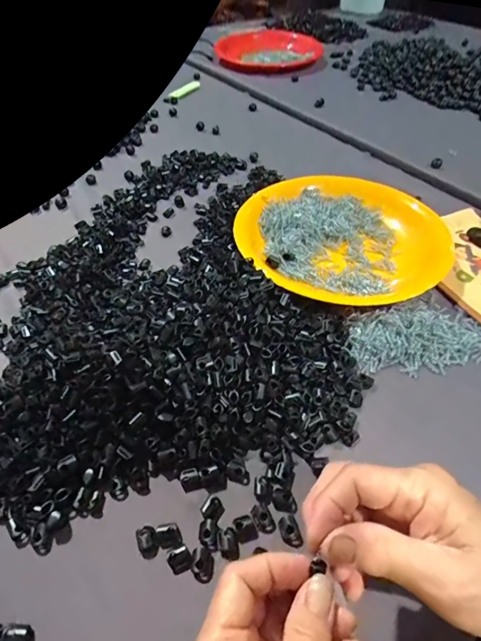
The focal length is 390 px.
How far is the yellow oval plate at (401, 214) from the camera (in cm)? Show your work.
Endpoints: (233, 225), (454, 256)
Physical size ≈ 26.6 cm
Apparent size = √((454 - 233)² + (256 - 225)²) = 223 px
Distance = focal length · physical size / apparent size = 390 · 26.6 / 223 = 46.5 cm
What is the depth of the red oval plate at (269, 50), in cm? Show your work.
Endpoints: (214, 50), (324, 51)
Physical size ≈ 26.1 cm
Apparent size = √((324 - 214)² + (51 - 50)²) = 110 px
Distance = focal length · physical size / apparent size = 390 · 26.1 / 110 = 92.5 cm
